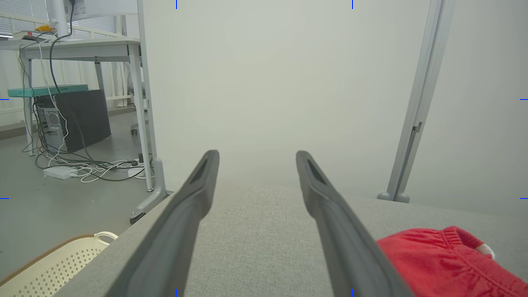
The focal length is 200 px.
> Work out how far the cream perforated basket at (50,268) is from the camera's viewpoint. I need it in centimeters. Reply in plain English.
Somewhere near 49.8 cm.
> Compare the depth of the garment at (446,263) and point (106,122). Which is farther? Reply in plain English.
It's point (106,122).
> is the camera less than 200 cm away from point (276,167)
Yes.
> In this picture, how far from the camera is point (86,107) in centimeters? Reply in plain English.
Estimated at 158.2 cm.
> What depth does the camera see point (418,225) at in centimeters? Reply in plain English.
About 36.1 cm from the camera.
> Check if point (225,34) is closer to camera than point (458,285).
No.
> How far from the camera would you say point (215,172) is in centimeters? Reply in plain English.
9.0 cm or so.
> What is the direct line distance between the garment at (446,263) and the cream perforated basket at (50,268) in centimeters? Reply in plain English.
~84.4 cm
